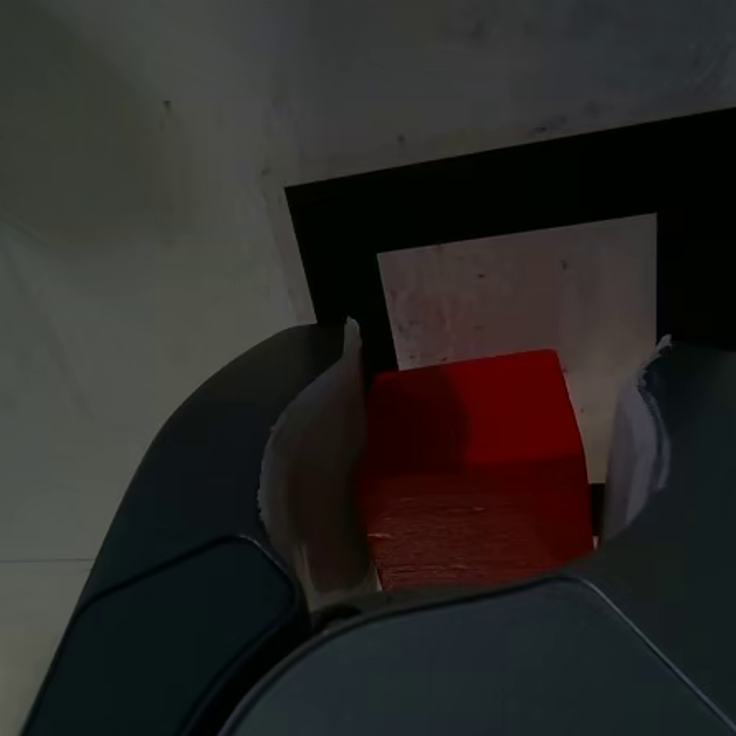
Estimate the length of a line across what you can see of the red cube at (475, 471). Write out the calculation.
Real span ≈ 3.9 cm
Opposite edges: (359, 488), (582, 456)
Span in the image = √((582 - 359)² + (488 - 456)²) = 225 px
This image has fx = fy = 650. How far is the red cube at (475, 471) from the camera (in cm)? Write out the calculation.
Distance from the camera = focal length · real span / span in the image = 650 · 3.9 / 225 = 11.3 cm
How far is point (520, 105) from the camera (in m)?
0.130
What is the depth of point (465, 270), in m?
0.149
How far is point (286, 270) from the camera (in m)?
0.157
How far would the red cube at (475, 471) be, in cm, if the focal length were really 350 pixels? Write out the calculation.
Distance from the camera = focal length · real span / span in the image = 350 · 3.9 / 225 = 6.1 cm
